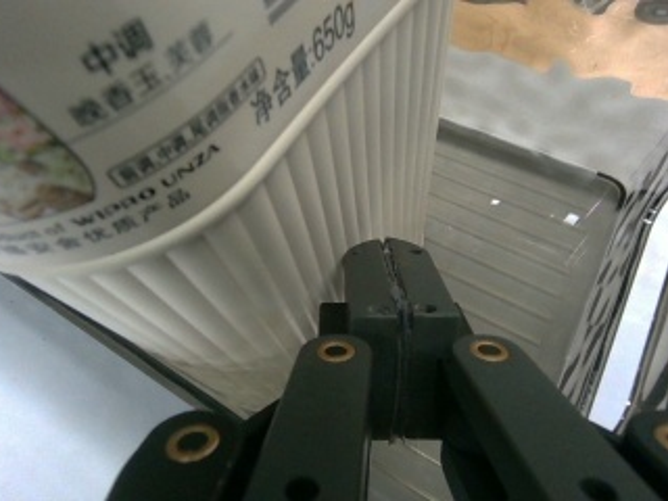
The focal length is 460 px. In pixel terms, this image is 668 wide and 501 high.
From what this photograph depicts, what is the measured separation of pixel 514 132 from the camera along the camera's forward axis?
0.190 metres

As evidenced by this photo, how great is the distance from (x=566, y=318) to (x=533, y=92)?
85 millimetres

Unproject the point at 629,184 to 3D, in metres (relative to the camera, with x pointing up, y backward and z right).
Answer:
(0.026, -0.175, 0.116)

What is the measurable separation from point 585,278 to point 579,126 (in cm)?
5.8

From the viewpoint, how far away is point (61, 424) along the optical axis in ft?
0.529

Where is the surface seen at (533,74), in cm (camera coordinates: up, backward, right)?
(6.5, -16.5, 7.3)

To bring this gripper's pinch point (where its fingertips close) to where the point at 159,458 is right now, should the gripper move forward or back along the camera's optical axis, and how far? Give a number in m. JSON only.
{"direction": "back", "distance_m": 0.058}

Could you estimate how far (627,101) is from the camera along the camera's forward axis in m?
0.154

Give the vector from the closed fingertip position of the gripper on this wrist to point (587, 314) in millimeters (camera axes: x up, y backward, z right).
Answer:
(-16, -43, 77)

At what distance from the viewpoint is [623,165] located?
0.566 ft

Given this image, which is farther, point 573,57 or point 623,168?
point 623,168

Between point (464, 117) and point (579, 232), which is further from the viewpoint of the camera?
point (464, 117)

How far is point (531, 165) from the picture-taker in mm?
189

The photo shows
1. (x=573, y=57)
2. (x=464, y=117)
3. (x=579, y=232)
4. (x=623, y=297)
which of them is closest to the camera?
(x=623, y=297)

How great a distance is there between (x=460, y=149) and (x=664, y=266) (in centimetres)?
9.0

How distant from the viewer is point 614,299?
0.432 feet

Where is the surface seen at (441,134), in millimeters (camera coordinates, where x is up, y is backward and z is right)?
(52, -201, 48)

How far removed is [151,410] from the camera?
160 millimetres

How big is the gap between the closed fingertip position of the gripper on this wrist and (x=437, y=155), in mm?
103

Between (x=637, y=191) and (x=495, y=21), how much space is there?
8.1 centimetres

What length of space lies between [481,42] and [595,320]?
106 millimetres

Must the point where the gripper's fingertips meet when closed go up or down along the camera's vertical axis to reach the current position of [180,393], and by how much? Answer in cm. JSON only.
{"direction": "down", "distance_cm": 4.4}

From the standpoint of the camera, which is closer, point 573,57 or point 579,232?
point 573,57

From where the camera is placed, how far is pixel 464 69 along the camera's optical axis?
17.9 centimetres

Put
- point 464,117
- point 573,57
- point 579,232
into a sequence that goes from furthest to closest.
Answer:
point 464,117
point 579,232
point 573,57

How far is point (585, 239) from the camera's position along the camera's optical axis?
17.2 centimetres

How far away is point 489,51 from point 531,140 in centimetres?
4.4
